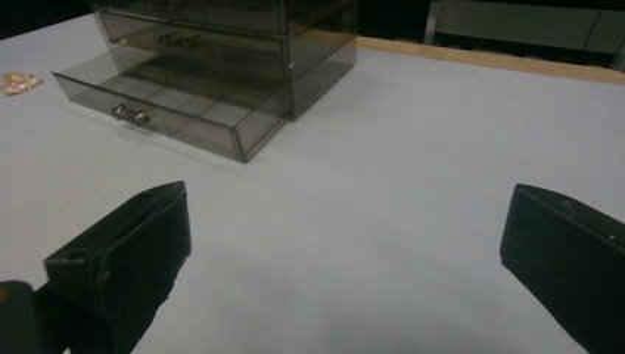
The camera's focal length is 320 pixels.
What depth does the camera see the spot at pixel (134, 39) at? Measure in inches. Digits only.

12.3

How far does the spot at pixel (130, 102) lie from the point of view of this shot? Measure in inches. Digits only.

10.3

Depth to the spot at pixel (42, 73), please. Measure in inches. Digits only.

14.8

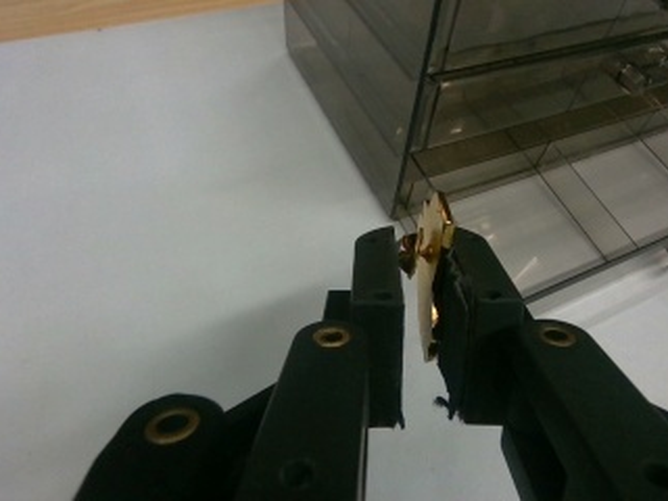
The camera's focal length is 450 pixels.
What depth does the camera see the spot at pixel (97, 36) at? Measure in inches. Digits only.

10.3

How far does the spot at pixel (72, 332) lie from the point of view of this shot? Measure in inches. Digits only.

6.7

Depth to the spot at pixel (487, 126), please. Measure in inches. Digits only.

6.8

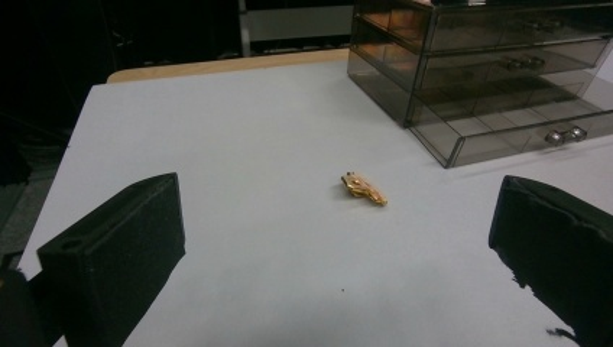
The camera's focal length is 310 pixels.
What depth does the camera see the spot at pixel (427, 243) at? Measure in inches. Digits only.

7.8

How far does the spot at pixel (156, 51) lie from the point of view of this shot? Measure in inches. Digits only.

64.0

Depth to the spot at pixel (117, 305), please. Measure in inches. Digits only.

2.4

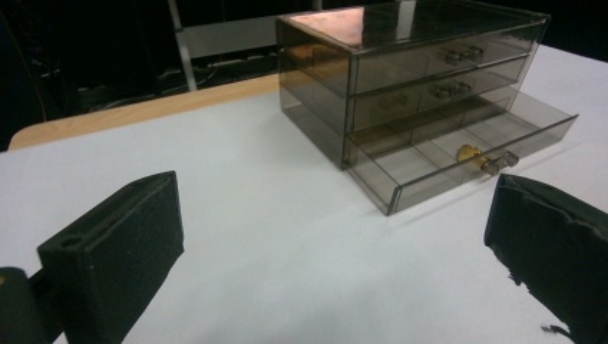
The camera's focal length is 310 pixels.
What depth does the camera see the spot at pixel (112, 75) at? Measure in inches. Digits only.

61.7

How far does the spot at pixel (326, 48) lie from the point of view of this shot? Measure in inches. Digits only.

9.6

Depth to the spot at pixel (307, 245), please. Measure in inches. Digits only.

8.7

